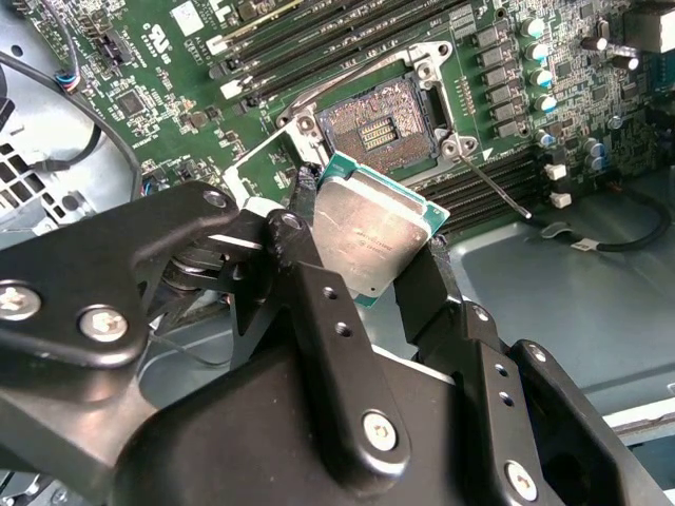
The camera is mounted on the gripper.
<question>the depth at pixel (380,103) (inches)?</question>
<answer>9.1 in</answer>
<question>the depth at pixel (493,397) (inches)?</question>
<answer>3.3 in</answer>
<question>the depth at pixel (475,178) (inches)?</question>
<answer>10.2 in</answer>
<question>the depth at pixel (561,419) (inches)?</question>
<answer>3.7 in</answer>
<question>the depth at pixel (338,319) (inches)?</question>
<answer>3.2 in</answer>
<question>the depth at pixel (484,75) (inches)?</question>
<answer>8.8 in</answer>
<question>Is the separation between pixel (84,228) and the camera under 5 in? Write 1 for yes and 0 for no.</question>
<answer>1</answer>
